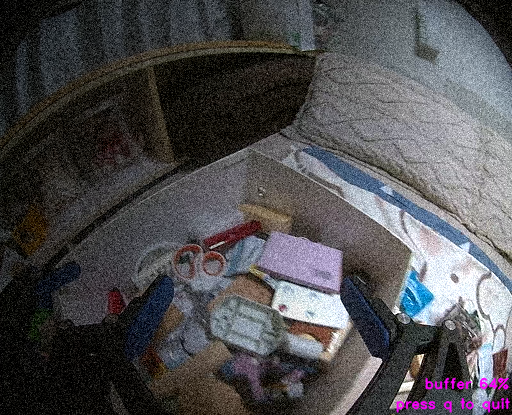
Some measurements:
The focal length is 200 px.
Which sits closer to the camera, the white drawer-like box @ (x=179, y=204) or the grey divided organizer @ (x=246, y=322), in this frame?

That's the grey divided organizer.

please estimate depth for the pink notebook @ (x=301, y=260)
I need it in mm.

Estimated at 219 mm.

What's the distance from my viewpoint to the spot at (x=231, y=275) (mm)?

Somewhere near 223 mm.

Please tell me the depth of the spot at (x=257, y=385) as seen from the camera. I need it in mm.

Maybe 112 mm.

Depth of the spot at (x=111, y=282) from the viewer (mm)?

Roughly 204 mm from the viewpoint.

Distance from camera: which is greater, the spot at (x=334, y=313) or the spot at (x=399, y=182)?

I think the spot at (x=399, y=182).

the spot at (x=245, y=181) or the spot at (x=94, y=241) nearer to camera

That would be the spot at (x=94, y=241).

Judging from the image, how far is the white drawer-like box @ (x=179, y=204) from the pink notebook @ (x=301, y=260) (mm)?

roughly 164 mm

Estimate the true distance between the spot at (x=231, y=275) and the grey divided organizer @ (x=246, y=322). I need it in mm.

About 70 mm, straight-line.

